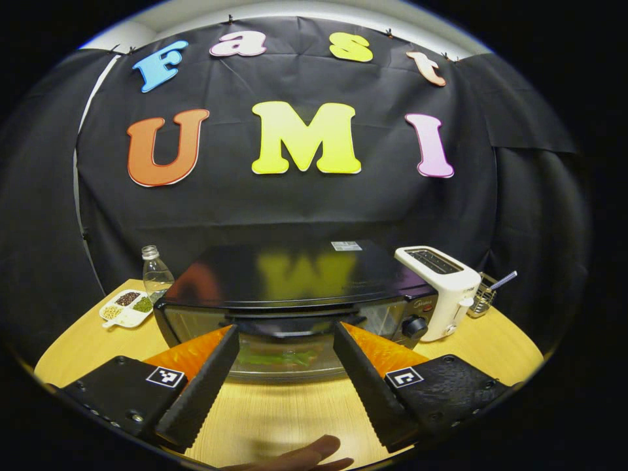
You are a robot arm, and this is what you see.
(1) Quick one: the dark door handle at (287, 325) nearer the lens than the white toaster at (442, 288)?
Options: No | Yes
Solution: Yes
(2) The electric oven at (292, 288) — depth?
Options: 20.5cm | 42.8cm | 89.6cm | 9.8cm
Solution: 20.5cm
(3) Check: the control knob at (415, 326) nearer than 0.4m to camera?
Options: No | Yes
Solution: Yes
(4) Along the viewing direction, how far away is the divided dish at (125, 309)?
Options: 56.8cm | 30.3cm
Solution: 30.3cm
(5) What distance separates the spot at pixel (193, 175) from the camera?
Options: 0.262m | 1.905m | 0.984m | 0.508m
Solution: 0.508m
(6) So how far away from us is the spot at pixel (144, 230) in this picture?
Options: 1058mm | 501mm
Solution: 501mm
